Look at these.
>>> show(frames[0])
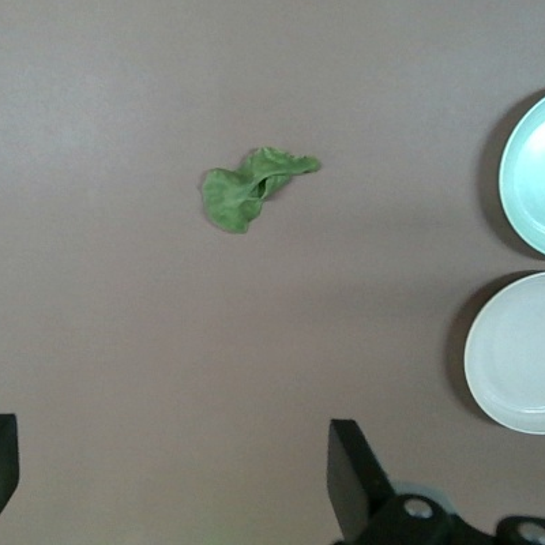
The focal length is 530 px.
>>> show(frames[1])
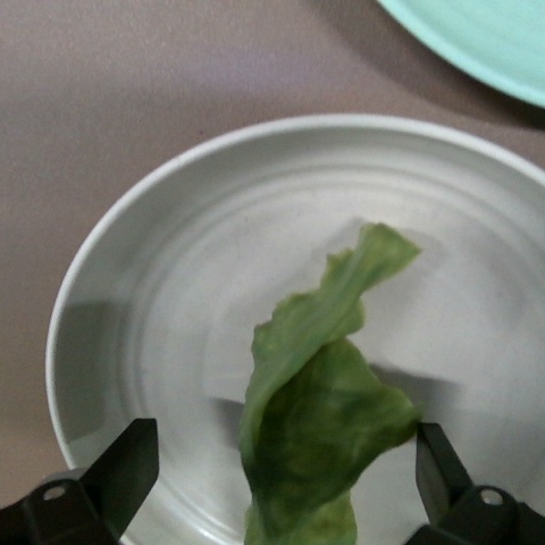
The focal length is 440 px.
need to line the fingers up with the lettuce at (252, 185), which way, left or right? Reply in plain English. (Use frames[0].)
Relative to the gripper, the lettuce at (252, 185) is on the right.
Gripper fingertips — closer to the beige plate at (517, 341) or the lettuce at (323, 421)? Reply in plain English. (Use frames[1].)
Of the beige plate at (517, 341) and the lettuce at (323, 421), the fingers are closer to the lettuce.
